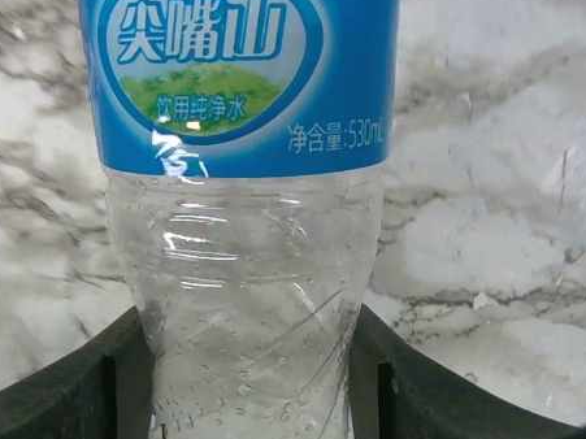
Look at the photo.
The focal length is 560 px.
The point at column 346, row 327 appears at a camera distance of 4.7 in.
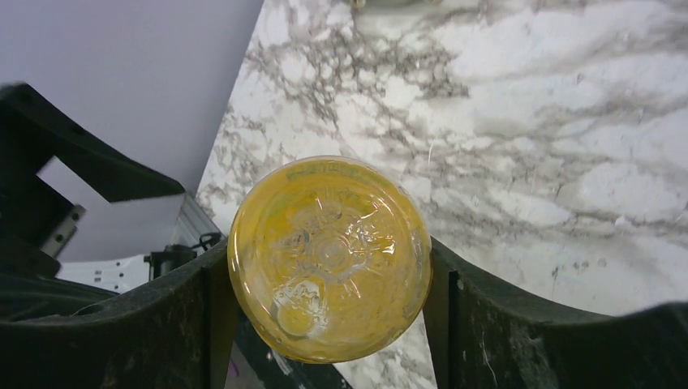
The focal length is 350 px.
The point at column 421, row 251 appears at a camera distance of 4.4 in.
